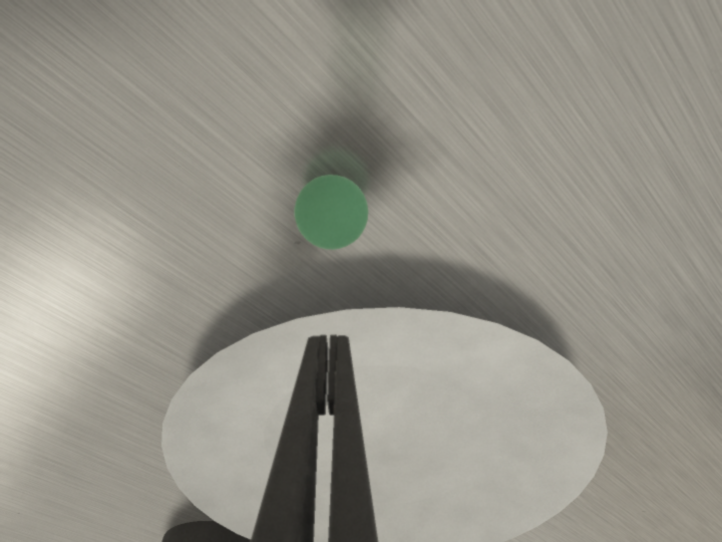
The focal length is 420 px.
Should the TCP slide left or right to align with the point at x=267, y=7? left
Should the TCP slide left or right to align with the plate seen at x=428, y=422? right
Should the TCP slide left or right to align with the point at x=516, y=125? right
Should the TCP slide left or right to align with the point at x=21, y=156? left
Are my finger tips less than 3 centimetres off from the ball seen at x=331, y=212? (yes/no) no
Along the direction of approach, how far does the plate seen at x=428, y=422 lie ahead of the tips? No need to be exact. about 4 centimetres
